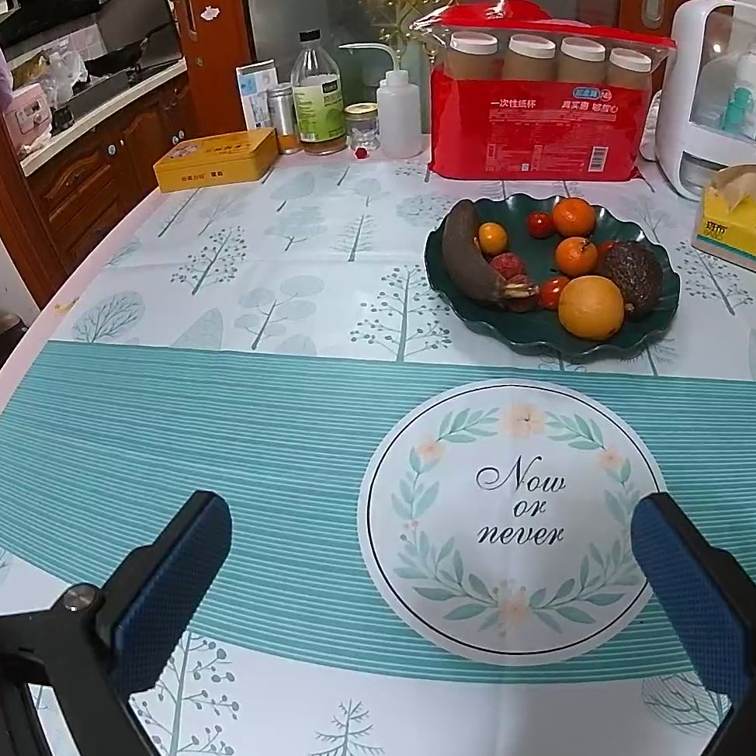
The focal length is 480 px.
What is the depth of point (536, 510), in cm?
28.4
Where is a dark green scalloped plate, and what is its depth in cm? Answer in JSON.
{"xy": [512, 212], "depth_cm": 49.8}
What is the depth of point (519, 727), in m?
0.194
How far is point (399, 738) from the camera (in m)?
0.192
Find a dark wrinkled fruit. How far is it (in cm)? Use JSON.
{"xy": [629, 264], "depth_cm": 36.4}
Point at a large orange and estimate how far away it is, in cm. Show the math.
Position in the image: (590, 310)
Edges: (591, 275), (591, 339)
Size in pixels = 339 - 275 = 64 px
Actual size ≈ 5.0 cm
Distance from the camera = focal length * actual size / size in pixels = 480 * 5.0 / 64 = 37.5 cm
